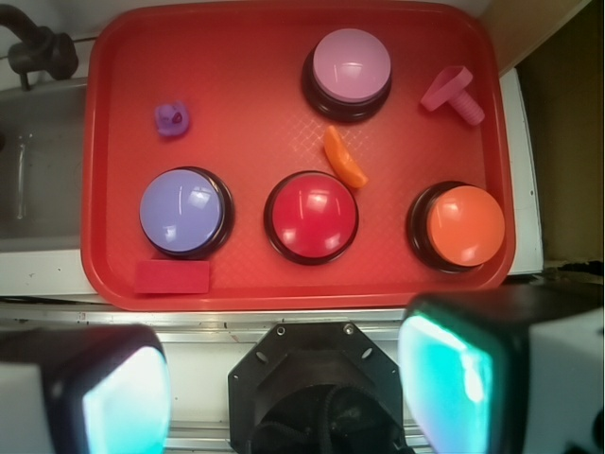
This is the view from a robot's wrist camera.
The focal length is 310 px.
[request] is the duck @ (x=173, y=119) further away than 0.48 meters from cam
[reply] No.
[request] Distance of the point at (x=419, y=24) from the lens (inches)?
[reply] 12.1 inches, roughly.
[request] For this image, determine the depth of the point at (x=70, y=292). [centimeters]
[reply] Depth: 29.2 centimeters.
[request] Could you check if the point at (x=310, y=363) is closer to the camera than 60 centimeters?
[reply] Yes.
